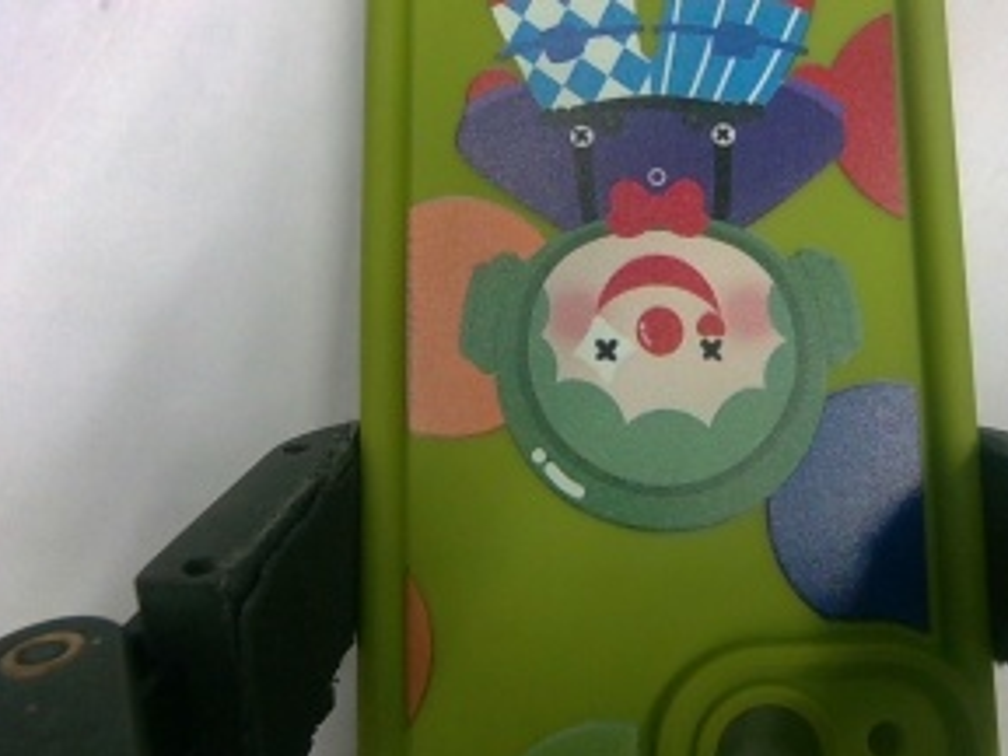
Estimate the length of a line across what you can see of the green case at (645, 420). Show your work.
True span ≈ 6.7 cm
Edge pixels: (365, 420), (974, 420)
Span in the image = 974 − 365 = 609 px
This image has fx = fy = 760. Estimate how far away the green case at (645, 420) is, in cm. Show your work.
Distance from the camera = focal length × true span ÷ span in the image = 760 × 6.7 ÷ 609 = 8.4 cm
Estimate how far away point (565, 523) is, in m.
0.082
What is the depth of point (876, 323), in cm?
8.5
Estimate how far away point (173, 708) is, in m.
0.061
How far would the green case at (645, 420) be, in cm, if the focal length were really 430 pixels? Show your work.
Distance from the camera = focal length × true span ÷ span in the image = 430 × 6.7 ÷ 609 = 4.7 cm
